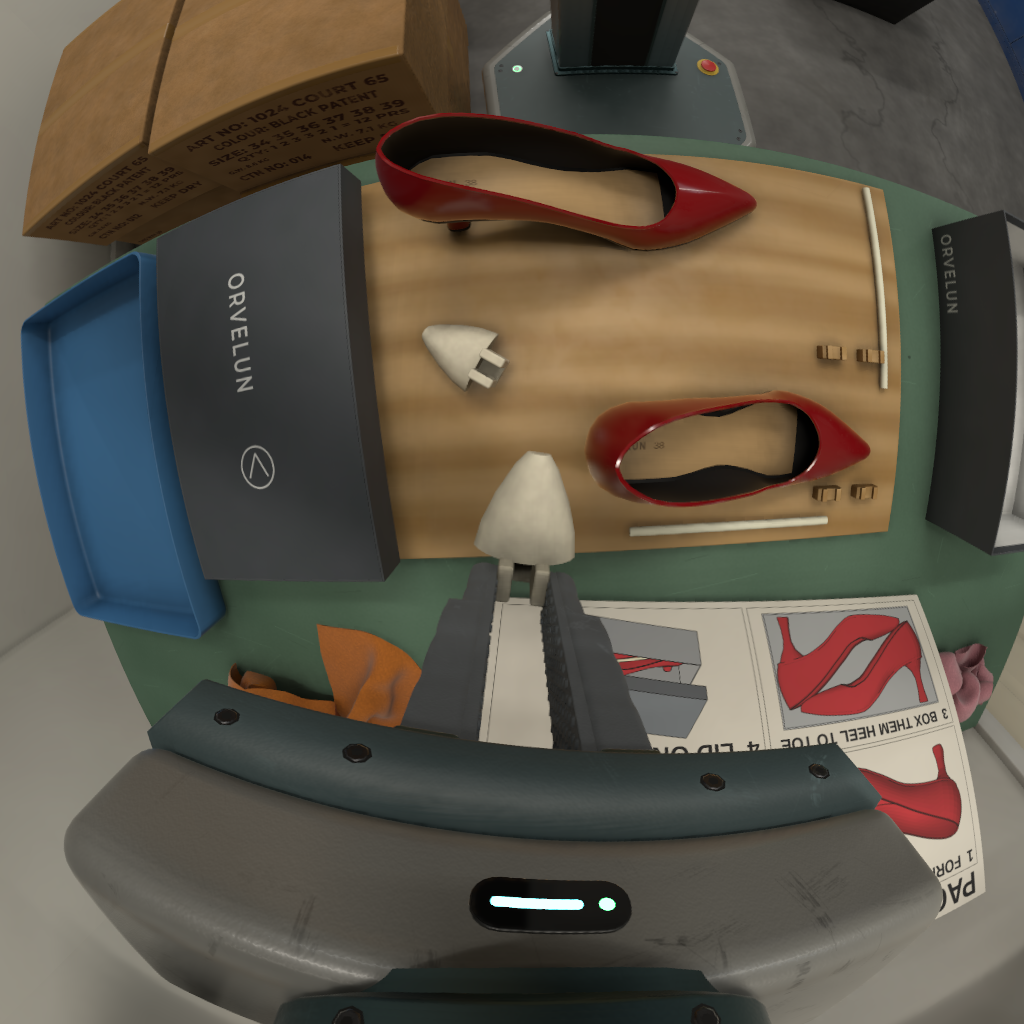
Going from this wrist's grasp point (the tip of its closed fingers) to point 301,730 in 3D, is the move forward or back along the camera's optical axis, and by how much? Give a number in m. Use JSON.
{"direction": "back", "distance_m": 0.140}

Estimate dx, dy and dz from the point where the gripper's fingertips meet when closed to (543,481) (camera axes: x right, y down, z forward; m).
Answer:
(0.010, -0.049, -0.010)

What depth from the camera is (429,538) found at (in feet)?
1.181

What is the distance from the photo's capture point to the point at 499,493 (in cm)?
20.3

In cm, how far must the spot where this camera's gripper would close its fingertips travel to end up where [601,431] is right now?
8.5

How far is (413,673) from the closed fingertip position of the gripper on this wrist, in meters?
0.252

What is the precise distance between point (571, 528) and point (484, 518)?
3.9cm

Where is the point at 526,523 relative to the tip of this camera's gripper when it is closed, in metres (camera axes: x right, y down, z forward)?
(0.003, -0.031, -0.009)

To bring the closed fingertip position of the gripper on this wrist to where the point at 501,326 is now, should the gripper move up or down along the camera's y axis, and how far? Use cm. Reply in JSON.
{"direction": "up", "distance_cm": 16.5}

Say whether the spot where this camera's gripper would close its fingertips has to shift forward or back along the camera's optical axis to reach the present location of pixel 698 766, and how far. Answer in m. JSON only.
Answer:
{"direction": "back", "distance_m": 0.137}

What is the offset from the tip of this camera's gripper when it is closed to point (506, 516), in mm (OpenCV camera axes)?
(-6, -34, -7)

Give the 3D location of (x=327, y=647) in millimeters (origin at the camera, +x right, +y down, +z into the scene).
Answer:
(-178, 131, 412)

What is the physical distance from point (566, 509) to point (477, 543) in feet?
0.141

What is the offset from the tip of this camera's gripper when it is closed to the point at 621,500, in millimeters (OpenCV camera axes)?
(77, -44, 131)

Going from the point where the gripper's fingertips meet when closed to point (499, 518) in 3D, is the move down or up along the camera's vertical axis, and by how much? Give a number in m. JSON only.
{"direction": "up", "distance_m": 0.033}

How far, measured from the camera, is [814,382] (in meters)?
0.293

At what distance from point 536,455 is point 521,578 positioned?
2.36 inches

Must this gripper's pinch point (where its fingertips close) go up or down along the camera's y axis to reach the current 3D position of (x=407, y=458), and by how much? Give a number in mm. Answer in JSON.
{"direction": "up", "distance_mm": 76}

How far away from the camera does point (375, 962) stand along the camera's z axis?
3.0cm

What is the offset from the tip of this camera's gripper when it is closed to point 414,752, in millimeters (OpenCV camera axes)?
(-19, 2, -139)
